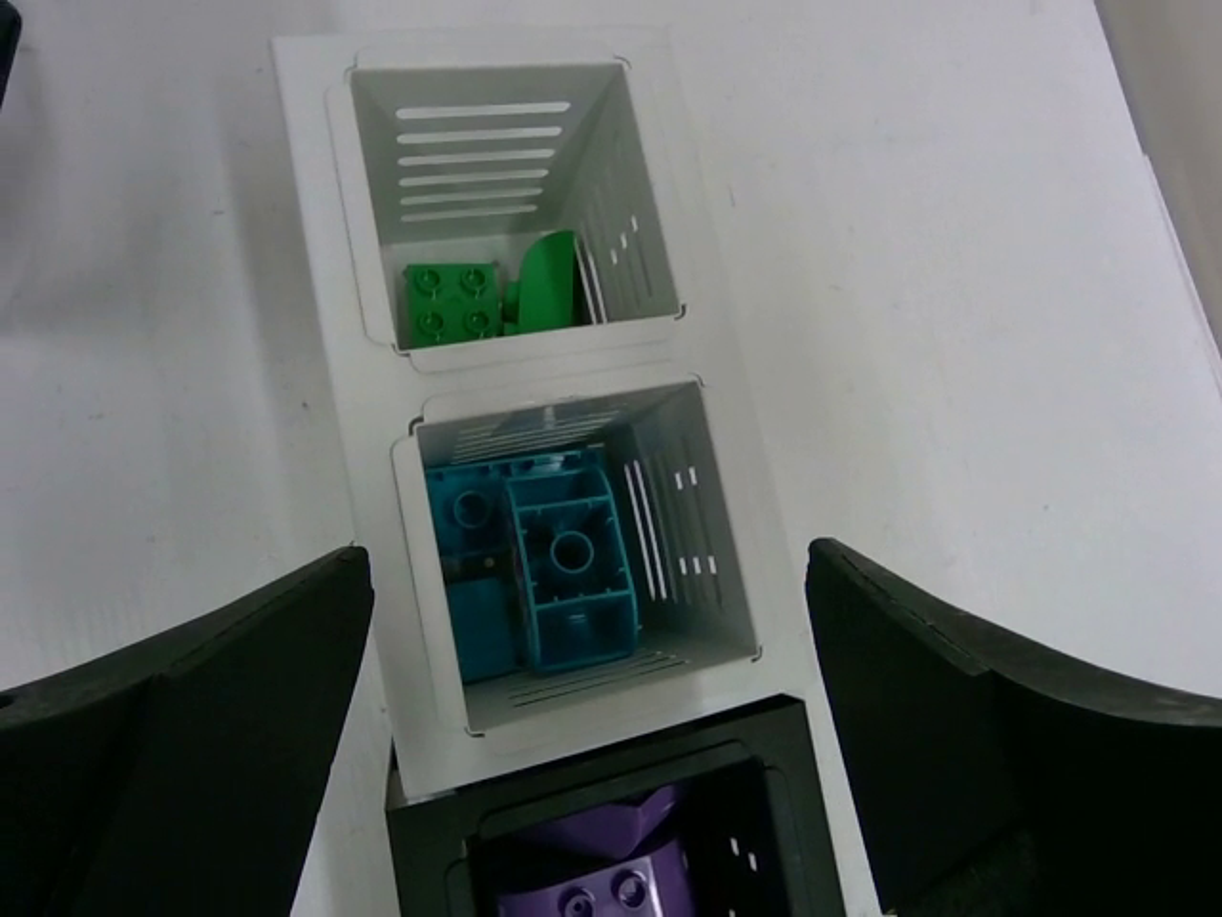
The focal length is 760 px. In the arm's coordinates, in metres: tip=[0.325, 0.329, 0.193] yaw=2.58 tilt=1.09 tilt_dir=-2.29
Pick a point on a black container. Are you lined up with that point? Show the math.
Black container: at (430, 839)
Spot straight below the gripper: (523, 578)
Gap right in the picture ≈ -0.027 m
Gap up in the picture ≈ -0.059 m
Picture right, in the arm's axes = (cos(yaw), sin(yaw)) = (cos(2.58), sin(2.58)) = (-0.846, 0.533)
Picture up, in the arm's axes = (-sin(yaw), cos(yaw)) = (-0.533, -0.846)
Move = gap right · picture right + gap up · picture up = -0.027 · (-0.846, 0.533) + (-0.059) · (-0.533, -0.846) = (0.054, 0.036) m
Target = tip + move = (0.325, 0.329) + (0.054, 0.036) = (0.379, 0.365) m
Distance to move = √(0.054² + 0.036²) = 0.065 m
Lined up (within 0.02 m)? 0.065 ≥ 0.02, so no
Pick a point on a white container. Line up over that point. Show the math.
White container: at (335, 230)
Spot straight below the gripper: (523, 578)
Gap right in the picture ≈ -0.053 m
Gap up in the picture ≈ 0.081 m
Picture right, in the arm's axes = (cos(yaw), sin(yaw)) = (cos(2.58), sin(2.58)) = (-0.846, 0.533)
Picture up, in the arm's axes = (-sin(yaw), cos(yaw)) = (-0.533, -0.846)
Move = gap right · picture right + gap up · picture up = -0.053 · (-0.846, 0.533) + 0.081 · (-0.533, -0.846) = (0.002, -0.097) m
Target = tip + move = (0.325, 0.329) + (0.002, -0.097) = (0.327, 0.232) m
Distance to move = √(0.002² + (-0.097)²) = 0.097 m
Already lined up (within 0.02 m)? 0.097 ≥ 0.02, so no
